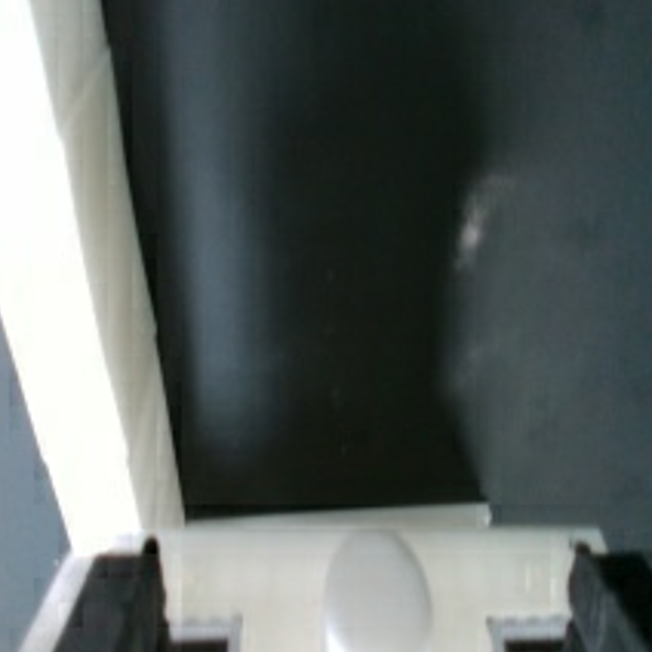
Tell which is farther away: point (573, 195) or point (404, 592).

Point (573, 195)

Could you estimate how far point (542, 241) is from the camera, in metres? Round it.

0.14 m

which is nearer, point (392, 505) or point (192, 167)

Point (192, 167)

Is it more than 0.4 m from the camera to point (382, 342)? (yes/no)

No

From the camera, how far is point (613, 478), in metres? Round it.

0.18 m

